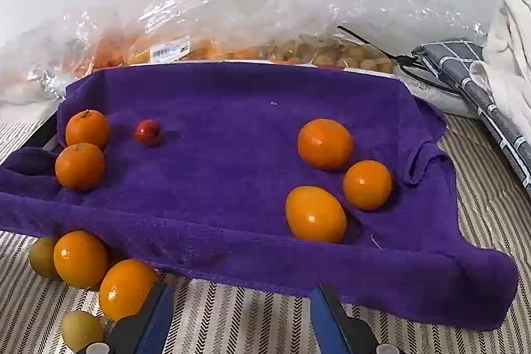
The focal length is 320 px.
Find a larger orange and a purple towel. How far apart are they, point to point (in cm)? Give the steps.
Larger orange: pixel (324, 142), depth ≈ 20.5 cm
Purple towel: pixel (196, 204), depth ≈ 20.8 cm
Gap across the image ≈ 9.5 cm
Depth gap = 20.8 - 20.5 = 0.3 cm
Distance = √(gap across the image² + depth gap²) = √(9.5² + 0.3²) = 9.5 cm
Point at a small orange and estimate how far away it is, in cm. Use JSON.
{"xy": [366, 183], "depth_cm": 18.0}
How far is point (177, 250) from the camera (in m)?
0.160
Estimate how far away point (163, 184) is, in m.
0.223
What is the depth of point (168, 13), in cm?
34.2
